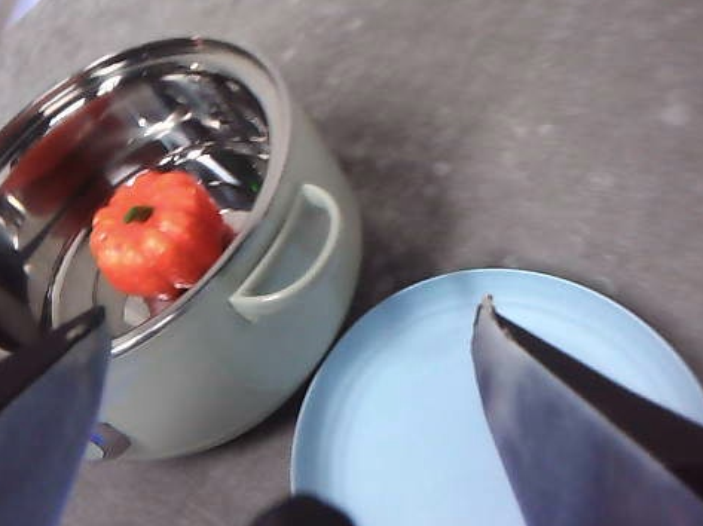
Left of the end effector or right of it, where's the plate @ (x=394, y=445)? That's right.
From the camera, how far is the plate? I'd say 0.363 metres.
Does the TCP fall short of the shiny inner pot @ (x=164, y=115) after 0.2 metres along its heading? Write 1 for yes and 0 for no. 1
In the tool frame, what's the up-or-down component of the offset to the plate from the tool axis? 0.185 metres down relative to the gripper axis.
Please report the left/right offset of the shiny inner pot from the gripper. Approximately 0.088 metres left.
